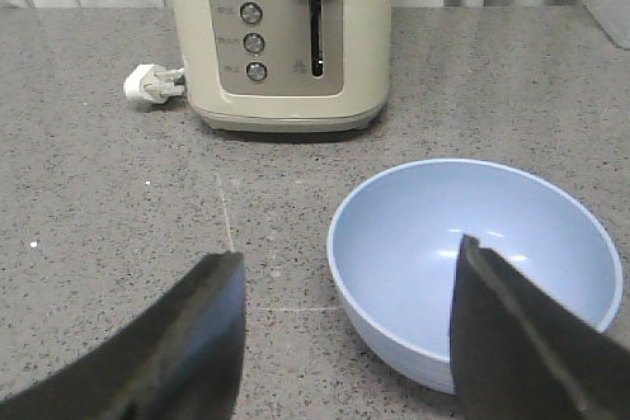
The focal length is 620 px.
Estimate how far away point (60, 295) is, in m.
0.342
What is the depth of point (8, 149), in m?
0.453
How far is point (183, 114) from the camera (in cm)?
49.0
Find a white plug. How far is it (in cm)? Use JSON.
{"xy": [150, 84], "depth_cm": 47.9}
